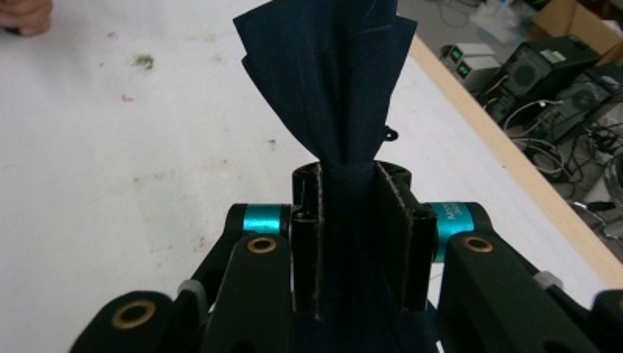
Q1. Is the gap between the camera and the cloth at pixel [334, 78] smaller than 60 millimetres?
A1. No.

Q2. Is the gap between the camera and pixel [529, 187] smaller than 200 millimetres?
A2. No.

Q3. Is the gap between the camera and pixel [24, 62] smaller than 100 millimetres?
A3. No.

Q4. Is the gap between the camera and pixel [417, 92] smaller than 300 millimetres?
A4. No.

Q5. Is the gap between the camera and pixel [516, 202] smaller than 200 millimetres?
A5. No.

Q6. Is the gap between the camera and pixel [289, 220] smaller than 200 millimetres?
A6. Yes.

